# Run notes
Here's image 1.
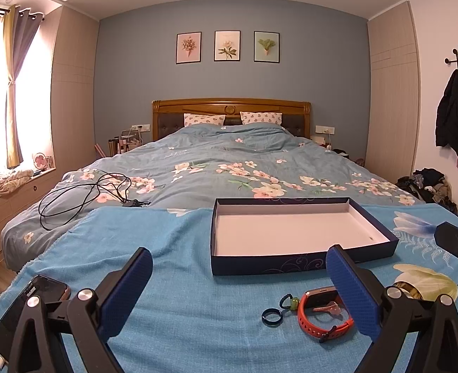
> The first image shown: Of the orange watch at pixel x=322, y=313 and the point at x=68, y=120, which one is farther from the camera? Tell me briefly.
It would be the point at x=68, y=120.
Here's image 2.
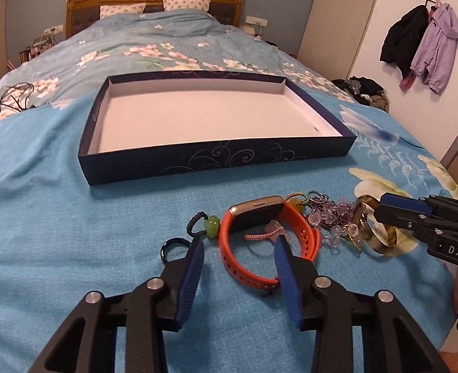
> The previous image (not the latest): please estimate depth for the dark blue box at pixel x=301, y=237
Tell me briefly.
That's 34.8 cm.
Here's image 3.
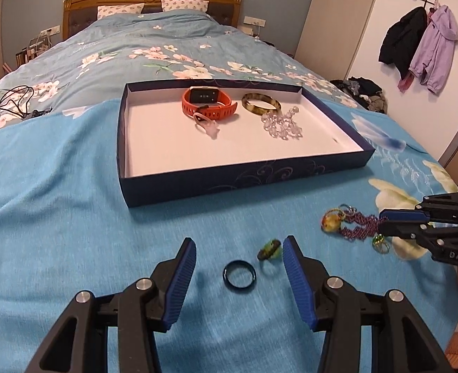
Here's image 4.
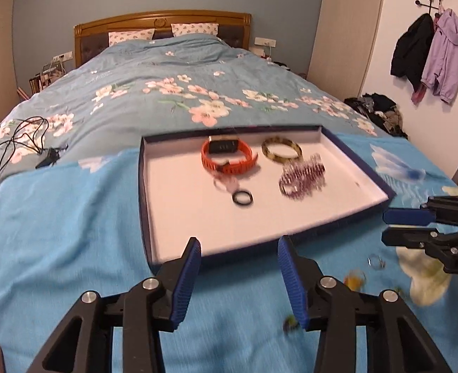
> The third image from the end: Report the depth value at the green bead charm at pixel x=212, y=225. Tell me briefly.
Approximately 14.0 cm.
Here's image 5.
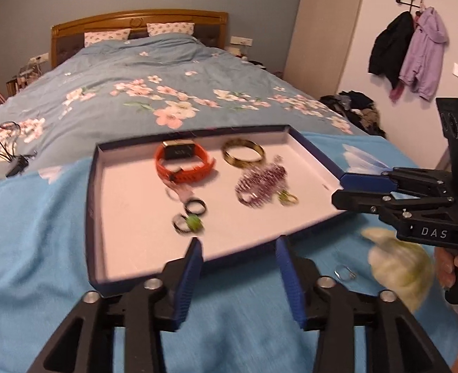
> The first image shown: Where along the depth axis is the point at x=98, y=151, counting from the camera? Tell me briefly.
Its depth is about 247.2 cm.
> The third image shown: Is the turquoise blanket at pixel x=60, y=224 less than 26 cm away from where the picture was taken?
yes
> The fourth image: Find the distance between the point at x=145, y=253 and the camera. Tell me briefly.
Roughly 14.3 cm from the viewpoint.
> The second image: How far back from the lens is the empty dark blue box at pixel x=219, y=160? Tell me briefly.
Somewhere near 18.8 cm.
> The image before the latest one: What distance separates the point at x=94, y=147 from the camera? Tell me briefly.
I'd estimate 39.1 cm.
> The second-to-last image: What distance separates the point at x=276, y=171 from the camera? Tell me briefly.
The point at x=276, y=171 sits about 28.2 cm away.
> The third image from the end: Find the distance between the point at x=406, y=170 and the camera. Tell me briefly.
I'd estimate 29.1 cm.
